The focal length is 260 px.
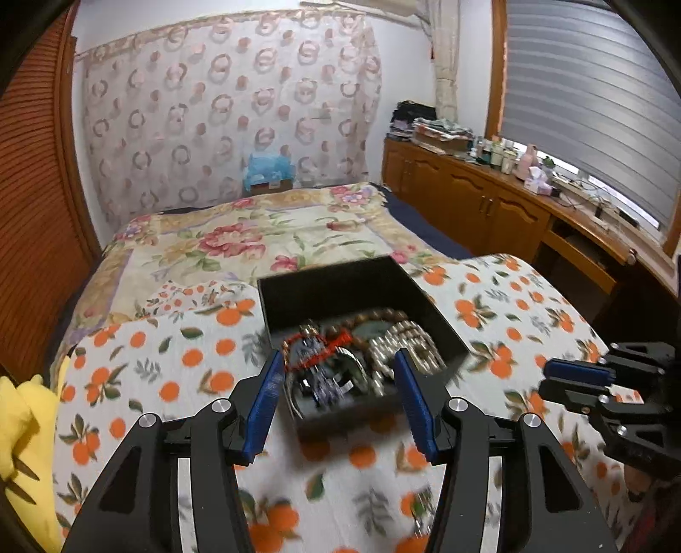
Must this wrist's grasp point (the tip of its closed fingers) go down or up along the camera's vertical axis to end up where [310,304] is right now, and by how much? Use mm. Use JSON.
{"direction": "up", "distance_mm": 21}

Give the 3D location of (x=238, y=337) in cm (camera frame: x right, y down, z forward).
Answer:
(-9.6, 4.6, 23.3)

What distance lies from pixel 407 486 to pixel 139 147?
216.2cm

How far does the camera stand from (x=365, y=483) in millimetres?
143

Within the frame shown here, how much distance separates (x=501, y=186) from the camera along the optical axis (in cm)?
112.4

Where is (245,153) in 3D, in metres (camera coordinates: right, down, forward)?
(-0.695, -1.002, 1.656)

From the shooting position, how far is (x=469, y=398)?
19.3cm

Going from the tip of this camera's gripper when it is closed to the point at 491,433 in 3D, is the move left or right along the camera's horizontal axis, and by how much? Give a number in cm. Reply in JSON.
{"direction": "right", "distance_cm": 4.9}

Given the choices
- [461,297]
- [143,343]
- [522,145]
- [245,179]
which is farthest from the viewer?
[245,179]

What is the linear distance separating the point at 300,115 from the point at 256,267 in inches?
57.99

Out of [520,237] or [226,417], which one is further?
[520,237]

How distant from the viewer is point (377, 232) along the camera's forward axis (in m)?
1.02

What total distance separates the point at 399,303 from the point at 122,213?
2.20 m

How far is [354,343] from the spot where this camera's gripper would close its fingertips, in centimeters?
7.0

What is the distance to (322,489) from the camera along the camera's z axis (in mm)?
138

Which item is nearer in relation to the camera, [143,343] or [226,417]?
[226,417]

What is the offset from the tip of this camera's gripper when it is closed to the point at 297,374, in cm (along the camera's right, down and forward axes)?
(-3.2, 3.0, 5.8)

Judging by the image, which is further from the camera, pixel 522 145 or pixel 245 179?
pixel 245 179

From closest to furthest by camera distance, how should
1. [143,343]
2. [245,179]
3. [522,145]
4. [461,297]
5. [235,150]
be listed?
[143,343]
[461,297]
[522,145]
[235,150]
[245,179]

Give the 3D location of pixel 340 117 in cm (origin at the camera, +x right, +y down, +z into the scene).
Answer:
(0.2, -131.8, 168.9)

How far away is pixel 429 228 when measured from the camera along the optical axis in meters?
1.09

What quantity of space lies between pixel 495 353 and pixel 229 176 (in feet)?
6.55

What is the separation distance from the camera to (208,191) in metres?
1.70

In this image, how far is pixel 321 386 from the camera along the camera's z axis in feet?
0.61

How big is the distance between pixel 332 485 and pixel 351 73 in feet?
7.28

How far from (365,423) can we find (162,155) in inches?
80.39

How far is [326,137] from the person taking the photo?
1768 millimetres
